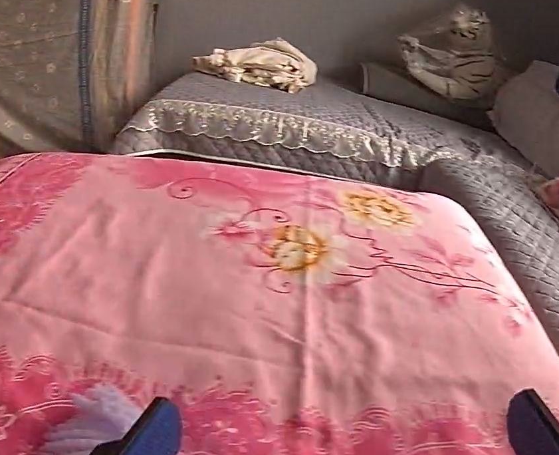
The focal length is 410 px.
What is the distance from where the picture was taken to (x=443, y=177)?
1.133m

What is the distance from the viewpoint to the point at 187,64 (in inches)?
79.98

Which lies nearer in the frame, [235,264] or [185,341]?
[185,341]

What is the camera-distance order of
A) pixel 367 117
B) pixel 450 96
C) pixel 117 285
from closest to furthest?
1. pixel 117 285
2. pixel 367 117
3. pixel 450 96

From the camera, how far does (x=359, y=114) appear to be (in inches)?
58.44

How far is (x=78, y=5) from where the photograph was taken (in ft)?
4.593

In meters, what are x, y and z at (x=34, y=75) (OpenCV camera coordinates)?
(-1.133, -0.718, 1.529)

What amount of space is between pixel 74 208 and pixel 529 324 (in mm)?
496

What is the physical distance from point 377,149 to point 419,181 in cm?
17.3

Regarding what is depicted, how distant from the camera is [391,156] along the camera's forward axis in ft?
4.146

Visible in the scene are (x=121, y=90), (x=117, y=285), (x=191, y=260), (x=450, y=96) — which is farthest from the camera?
(x=450, y=96)

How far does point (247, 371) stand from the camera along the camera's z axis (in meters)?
0.266

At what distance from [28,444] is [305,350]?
206 millimetres

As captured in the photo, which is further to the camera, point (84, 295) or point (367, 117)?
point (367, 117)

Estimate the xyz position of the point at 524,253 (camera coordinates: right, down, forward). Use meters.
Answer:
(0.509, 0.042, 0.745)

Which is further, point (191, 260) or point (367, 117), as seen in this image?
point (367, 117)

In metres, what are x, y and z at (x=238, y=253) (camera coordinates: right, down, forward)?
(-0.039, 0.023, 0.383)

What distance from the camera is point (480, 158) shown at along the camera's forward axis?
4.230 feet

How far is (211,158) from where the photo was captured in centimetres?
127.7

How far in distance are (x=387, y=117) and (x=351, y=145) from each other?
0.400m

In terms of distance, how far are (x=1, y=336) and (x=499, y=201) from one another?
1074 millimetres

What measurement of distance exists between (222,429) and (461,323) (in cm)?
22.3

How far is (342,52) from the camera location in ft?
6.575
